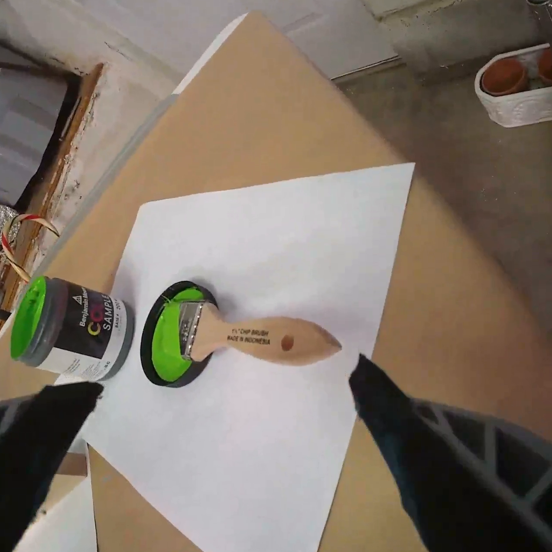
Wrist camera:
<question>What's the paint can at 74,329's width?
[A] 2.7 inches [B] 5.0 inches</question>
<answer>[A] 2.7 inches</answer>
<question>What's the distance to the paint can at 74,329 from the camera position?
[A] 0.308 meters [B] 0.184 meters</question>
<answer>[A] 0.308 meters</answer>
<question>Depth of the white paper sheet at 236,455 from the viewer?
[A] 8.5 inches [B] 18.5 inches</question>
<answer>[A] 8.5 inches</answer>
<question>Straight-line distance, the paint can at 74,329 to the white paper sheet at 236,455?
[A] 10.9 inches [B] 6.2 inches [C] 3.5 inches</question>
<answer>[B] 6.2 inches</answer>
